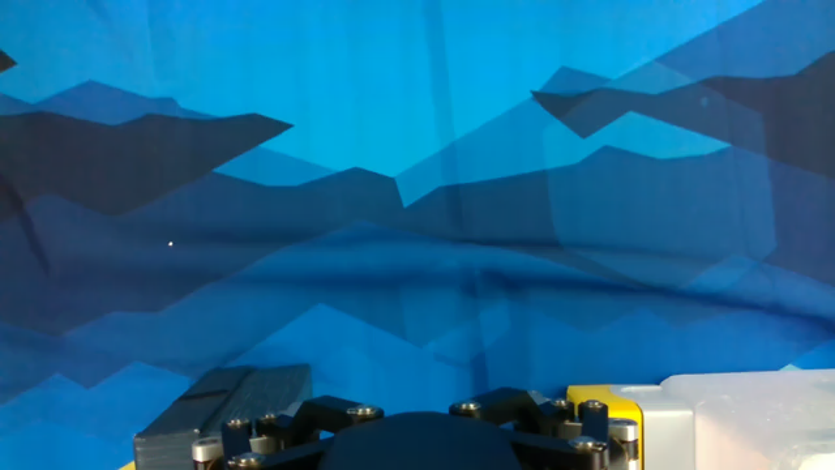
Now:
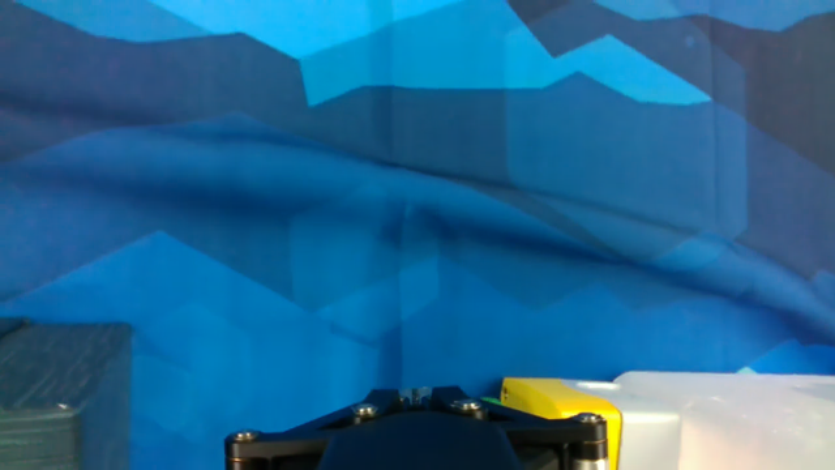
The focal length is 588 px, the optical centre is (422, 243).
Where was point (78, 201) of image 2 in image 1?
[270, 291]
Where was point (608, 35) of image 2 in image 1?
[629, 112]
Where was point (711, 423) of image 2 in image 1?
[711, 420]
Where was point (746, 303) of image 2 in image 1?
[780, 313]
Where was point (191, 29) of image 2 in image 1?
[324, 171]
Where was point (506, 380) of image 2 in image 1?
[570, 387]
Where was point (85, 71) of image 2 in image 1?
[264, 209]
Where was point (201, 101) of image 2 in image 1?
[335, 216]
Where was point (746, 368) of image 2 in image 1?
[789, 366]
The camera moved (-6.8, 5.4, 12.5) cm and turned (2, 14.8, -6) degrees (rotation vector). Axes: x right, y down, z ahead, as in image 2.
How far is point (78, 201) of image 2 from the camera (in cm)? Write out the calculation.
In image 1: (270, 291)
Lens distortion: small
With the camera's turn undone = (270, 291) rotated by (-2, -14.8, 6) degrees = (85, 292)
Shift in y = 292 − 201 = 91 px
Pixels from centre = 292 − 243 = 49 px
Depth = (focal length × move down − pixels from centre × move ahead) ÷ shift = (588 × 5.4 − 49 × 12.5) ÷ 91 = (3175.2 − 612.5) ÷ 91 = 2562.7 ÷ 91 = 28.2 cm
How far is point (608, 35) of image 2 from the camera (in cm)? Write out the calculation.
In image 1: (629, 112)
Lens distortion: small
With the camera's turn undone = (629, 112) rotated by (-2, -14.8, 6) degrees = (479, 153)
Shift in x = 479 − 608 = -129 px
Pixels from centre = 479 − 422 = 57 px
Depth = (focal length × move right − pixels from centre × move ahead) ÷ shift = (588 × (-6.8) − 57 × 12.5) ÷ (-129) = (-3998.4 − 712.5) ÷ (-129) = -4710.9 ÷ (-129) = 36.5 cm
